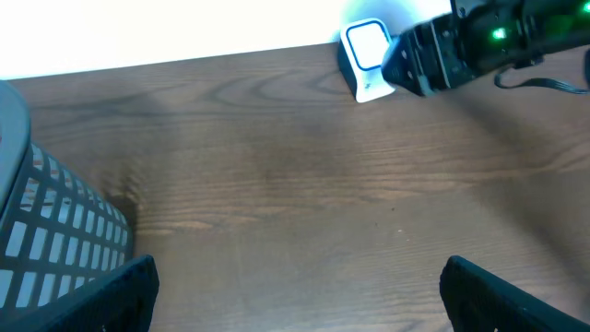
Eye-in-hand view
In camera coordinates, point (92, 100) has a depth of 22.6 inches.
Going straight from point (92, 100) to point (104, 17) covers 6.2 inches.
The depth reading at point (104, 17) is 20.0 inches.
